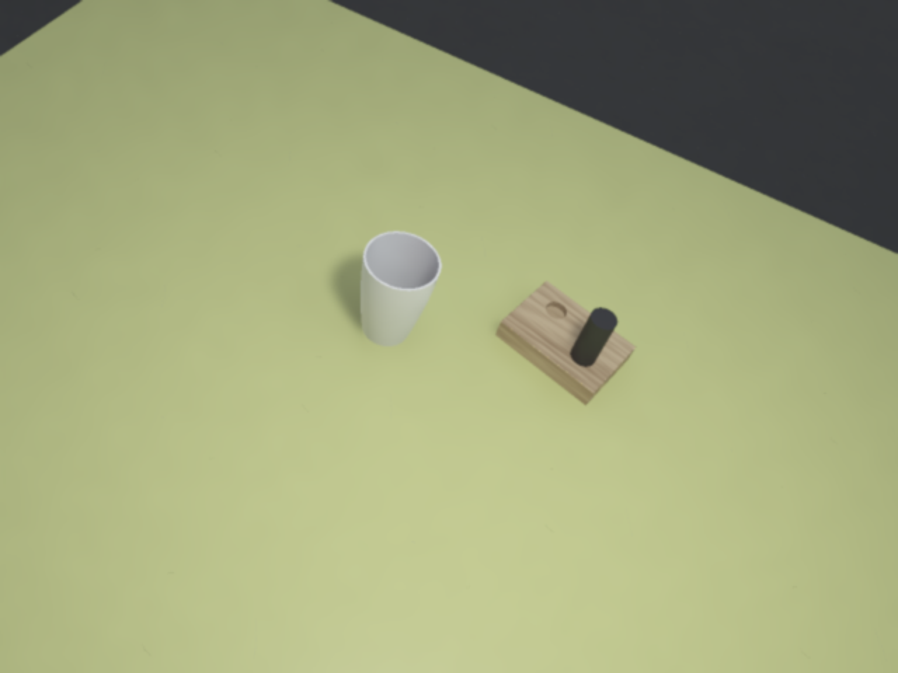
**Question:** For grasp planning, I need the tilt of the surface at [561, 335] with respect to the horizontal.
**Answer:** around 0 degrees

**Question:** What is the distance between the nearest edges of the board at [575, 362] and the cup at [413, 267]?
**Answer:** around 7.1 cm

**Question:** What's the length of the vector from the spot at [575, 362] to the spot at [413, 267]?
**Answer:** around 15.6 cm

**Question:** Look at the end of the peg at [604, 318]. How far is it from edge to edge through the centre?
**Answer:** around 2.3 cm

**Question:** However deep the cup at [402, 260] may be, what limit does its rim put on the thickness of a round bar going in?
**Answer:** around 5.7 cm

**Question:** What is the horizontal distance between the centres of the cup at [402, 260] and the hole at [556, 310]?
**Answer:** around 14.7 cm

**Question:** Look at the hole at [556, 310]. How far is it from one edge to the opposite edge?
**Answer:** around 1.9 cm

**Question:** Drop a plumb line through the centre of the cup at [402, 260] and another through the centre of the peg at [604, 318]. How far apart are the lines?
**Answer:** around 16.5 cm

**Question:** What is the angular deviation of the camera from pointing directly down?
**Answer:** around 39 degrees

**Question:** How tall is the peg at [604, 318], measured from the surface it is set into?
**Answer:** around 5.1 cm

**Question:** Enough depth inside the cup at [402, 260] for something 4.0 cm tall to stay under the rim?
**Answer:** yes

